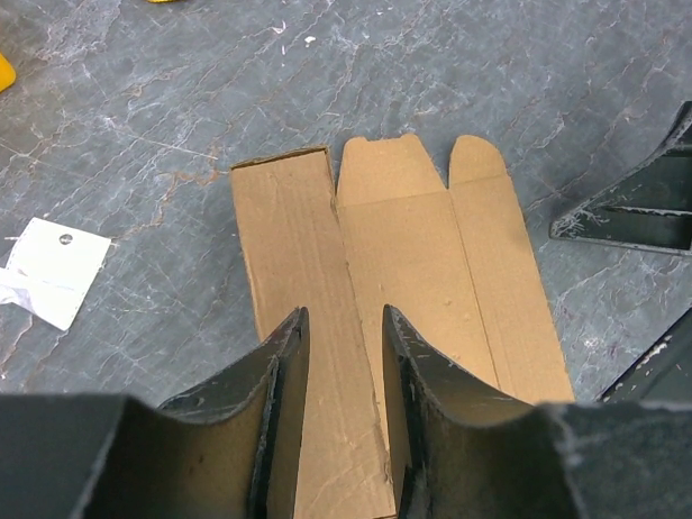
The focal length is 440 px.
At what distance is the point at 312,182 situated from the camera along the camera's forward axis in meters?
0.218

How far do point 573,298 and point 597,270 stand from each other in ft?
0.105

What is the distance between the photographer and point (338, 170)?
0.326 metres

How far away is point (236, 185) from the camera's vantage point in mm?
222

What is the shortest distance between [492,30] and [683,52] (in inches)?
7.37

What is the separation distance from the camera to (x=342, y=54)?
346mm

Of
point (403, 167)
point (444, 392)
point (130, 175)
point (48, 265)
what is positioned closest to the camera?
point (444, 392)

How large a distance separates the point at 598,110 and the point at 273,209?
12.29 inches

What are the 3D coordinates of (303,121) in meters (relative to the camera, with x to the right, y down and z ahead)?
(-0.031, -0.103, 0.330)

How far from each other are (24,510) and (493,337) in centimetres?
31.6

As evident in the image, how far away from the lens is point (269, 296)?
212mm

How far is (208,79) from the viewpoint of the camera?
0.325 m

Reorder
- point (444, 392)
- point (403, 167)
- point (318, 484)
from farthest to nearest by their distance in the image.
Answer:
point (403, 167)
point (318, 484)
point (444, 392)

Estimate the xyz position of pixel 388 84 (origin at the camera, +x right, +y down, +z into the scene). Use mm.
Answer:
(33, -138, 347)

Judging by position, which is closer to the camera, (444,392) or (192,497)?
(192,497)

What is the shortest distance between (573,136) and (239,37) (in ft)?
0.919

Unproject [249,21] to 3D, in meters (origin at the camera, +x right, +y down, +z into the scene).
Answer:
(-0.074, -0.184, 0.340)

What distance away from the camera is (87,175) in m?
0.299

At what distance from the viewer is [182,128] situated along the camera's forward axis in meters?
0.316

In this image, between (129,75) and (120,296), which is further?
(129,75)

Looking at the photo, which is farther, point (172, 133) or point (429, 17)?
point (429, 17)

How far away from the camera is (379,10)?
0.359m

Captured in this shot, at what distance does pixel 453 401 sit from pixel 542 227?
30.6cm
